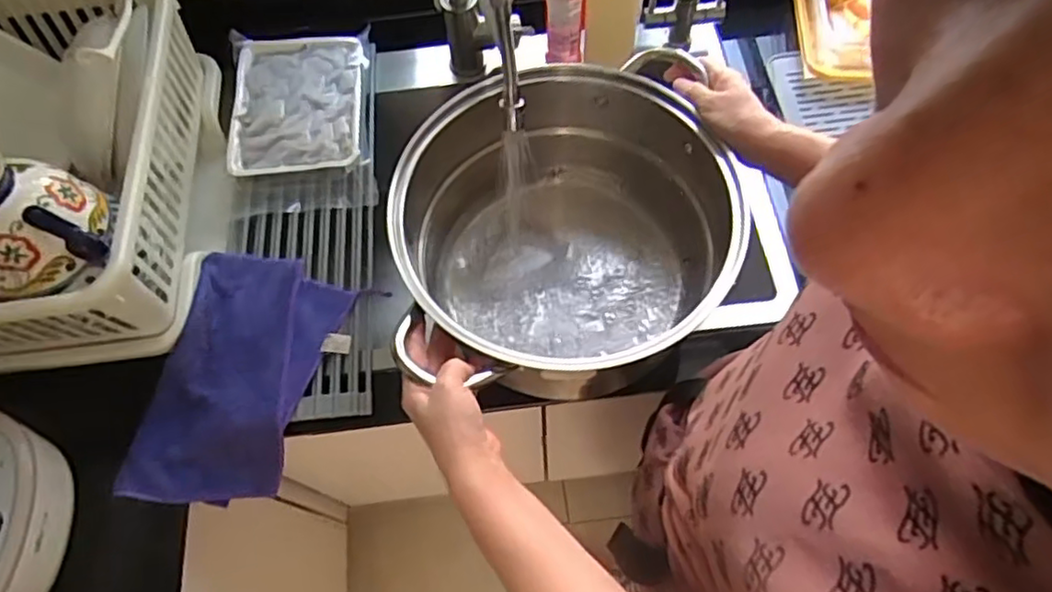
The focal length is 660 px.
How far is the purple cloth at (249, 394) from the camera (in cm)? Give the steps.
Edge pixels: (286, 259), (189, 503)
Real size: about 28.3 cm
Size in the image = sqrt((286 - 189)^2 + (503 - 259)^2) = 263 px
Depth = focal length * real size / size in the image = 660 * 28.3 / 263 = 71.0 cm
